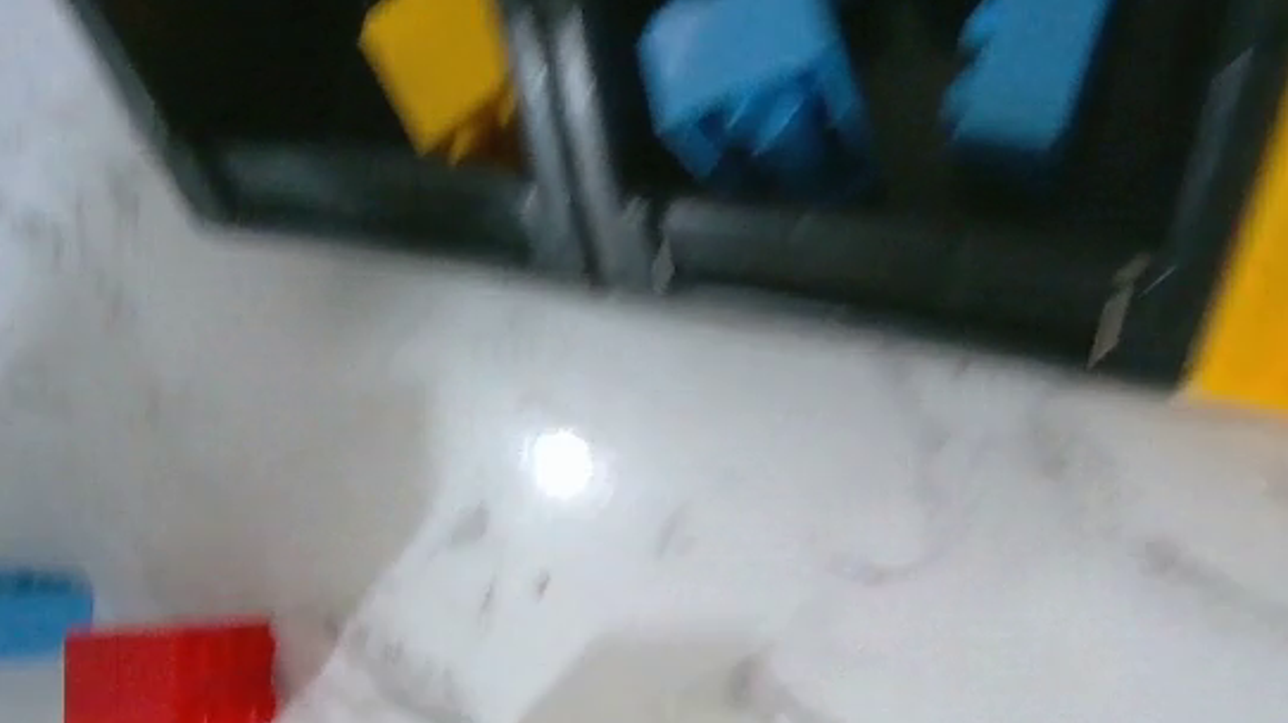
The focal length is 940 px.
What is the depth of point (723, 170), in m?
0.188
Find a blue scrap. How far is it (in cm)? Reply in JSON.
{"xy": [24, 612], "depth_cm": 26.5}
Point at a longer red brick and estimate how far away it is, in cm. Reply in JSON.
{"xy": [172, 683], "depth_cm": 23.4}
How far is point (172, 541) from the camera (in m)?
0.278
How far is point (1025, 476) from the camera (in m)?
0.207
